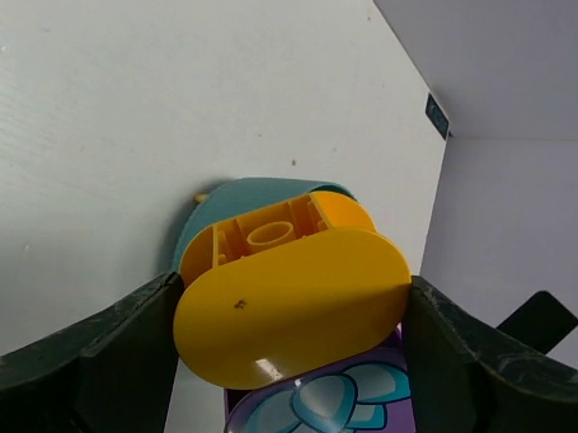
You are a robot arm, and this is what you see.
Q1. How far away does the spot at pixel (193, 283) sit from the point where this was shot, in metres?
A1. 0.124 metres.

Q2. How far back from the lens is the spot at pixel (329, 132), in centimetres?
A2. Its depth is about 51.6 centimetres.

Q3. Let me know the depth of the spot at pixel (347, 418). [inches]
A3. 5.8 inches, roughly.

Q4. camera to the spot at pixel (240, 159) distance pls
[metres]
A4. 0.412 metres.

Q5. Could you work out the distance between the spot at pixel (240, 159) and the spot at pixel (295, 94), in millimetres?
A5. ~93 millimetres

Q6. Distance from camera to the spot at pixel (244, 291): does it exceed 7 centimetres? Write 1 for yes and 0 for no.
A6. 1

